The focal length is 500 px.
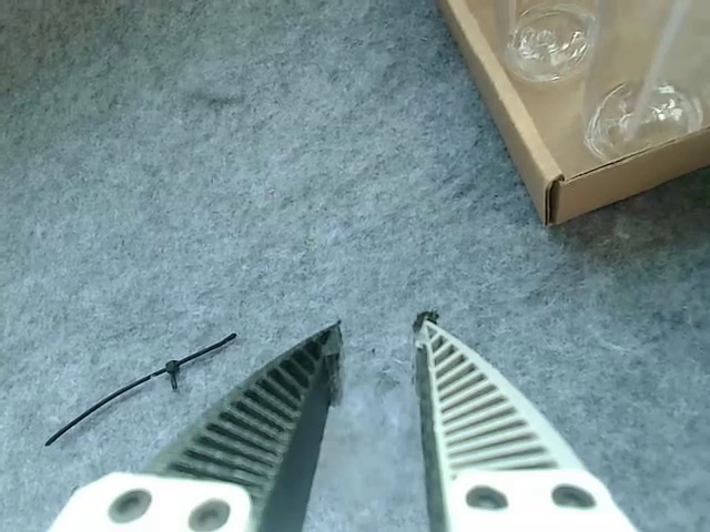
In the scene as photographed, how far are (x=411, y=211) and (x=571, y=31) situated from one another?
0.096 metres

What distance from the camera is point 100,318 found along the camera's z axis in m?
0.252

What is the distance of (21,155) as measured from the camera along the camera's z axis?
0.305 m

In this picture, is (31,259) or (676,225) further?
(31,259)

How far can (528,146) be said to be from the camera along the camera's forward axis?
0.155 meters

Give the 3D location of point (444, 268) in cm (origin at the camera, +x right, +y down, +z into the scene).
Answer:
(3.6, 0.1, 19.8)

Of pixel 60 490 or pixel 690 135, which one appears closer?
pixel 690 135

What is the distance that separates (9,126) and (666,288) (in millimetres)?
367

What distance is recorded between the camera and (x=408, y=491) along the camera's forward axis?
0.182m

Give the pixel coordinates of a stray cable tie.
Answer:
(172, 371)

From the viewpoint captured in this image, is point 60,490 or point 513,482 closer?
point 513,482

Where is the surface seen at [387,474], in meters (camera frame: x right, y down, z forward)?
(0.012, 0.077, 0.186)

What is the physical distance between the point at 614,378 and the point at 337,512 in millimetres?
110

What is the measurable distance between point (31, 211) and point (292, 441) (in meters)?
0.268

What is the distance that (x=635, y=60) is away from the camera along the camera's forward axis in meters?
0.191

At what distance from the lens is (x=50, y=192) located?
0.944ft

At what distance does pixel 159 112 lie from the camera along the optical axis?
0.273 metres

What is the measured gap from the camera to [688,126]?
17.8 cm
